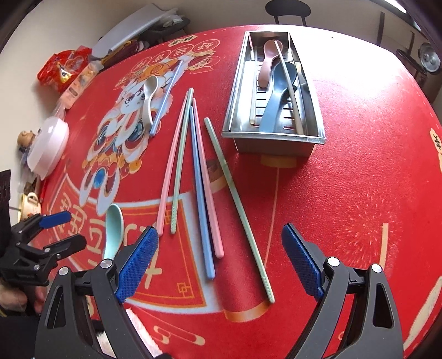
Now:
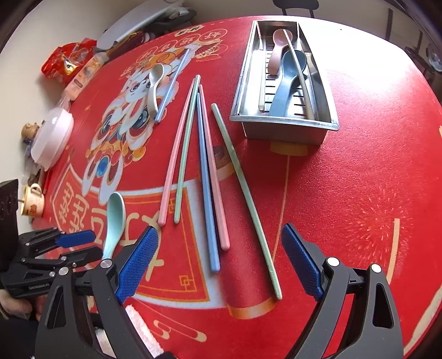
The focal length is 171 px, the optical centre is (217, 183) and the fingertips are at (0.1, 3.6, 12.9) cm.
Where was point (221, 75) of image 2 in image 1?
[213, 88]
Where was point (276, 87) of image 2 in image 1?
[267, 100]
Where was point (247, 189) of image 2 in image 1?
[238, 200]
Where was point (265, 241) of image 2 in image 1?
[256, 249]
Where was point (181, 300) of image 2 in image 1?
[179, 306]
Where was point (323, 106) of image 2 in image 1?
[312, 118]
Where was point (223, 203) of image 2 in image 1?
[216, 214]
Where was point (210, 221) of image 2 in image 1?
[205, 231]
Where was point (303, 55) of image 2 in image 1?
[293, 66]
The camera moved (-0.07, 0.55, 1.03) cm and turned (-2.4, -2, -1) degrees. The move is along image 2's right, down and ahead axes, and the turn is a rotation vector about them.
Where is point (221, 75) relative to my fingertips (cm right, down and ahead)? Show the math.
Match in image 1: (213, 88)
Lens distortion: too large to triangulate
Depth by eye ≈ 22.9 cm
Right of the camera ≈ 0.6 cm
Down from the camera ≈ -17.0 cm
Offset = (right, down, depth) - fingertips = (0.6, -17.0, 22.9) - (0.1, 3.6, 12.9) = (0.5, -20.6, 10.0) cm
Between the fingers? no
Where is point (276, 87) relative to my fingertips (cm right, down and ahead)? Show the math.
Match in image 1: (267, 100)
Lens distortion: too large to triangulate
Depth by eye ≈ 19.0 cm
Right of the camera ≈ 7.7 cm
Down from the camera ≈ -12.6 cm
Offset = (right, down, depth) - fingertips = (7.7, -12.6, 19.0) - (0.1, 3.6, 12.9) = (7.6, -16.2, 6.1) cm
Between the fingers? no
